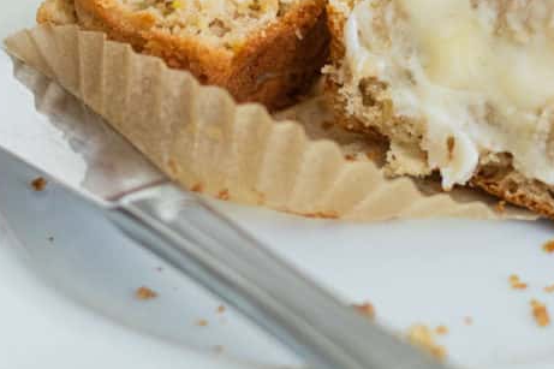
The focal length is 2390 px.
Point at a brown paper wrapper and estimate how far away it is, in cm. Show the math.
Position in the image: (236, 136)
Endpoints: (6, 43), (530, 216)
Size in the image = sqrt((530 - 6)^2 + (216 - 43)^2) = 552 px
True size: about 10.7 cm
Depth = focal length * true size / size in the image = 2390 * 10.7 / 552 = 46.3 cm
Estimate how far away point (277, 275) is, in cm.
40.8
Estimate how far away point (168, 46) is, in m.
0.48
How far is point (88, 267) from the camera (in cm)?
44.1
